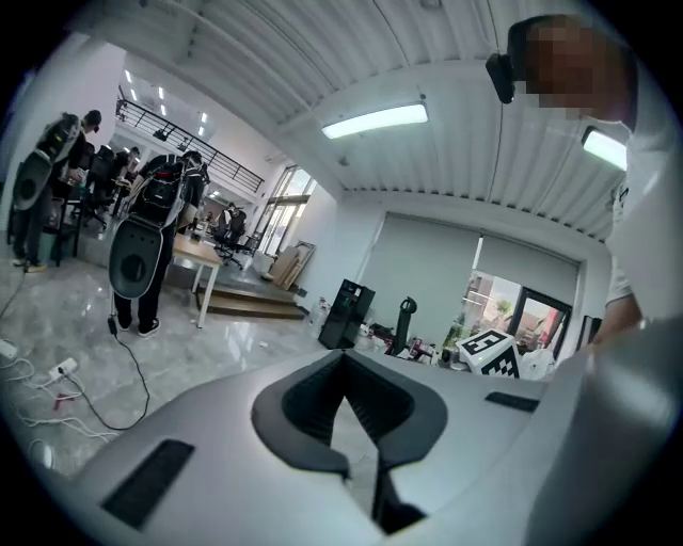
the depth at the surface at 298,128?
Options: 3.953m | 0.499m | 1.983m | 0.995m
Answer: 1.983m
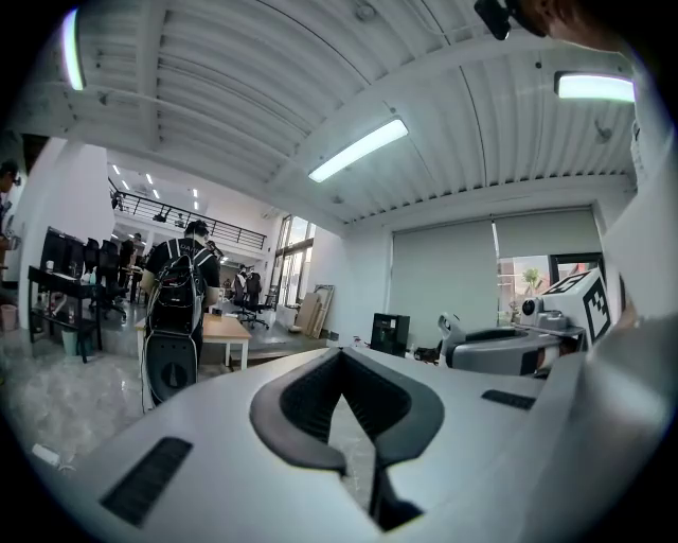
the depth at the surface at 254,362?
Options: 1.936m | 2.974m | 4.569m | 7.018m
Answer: 1.936m
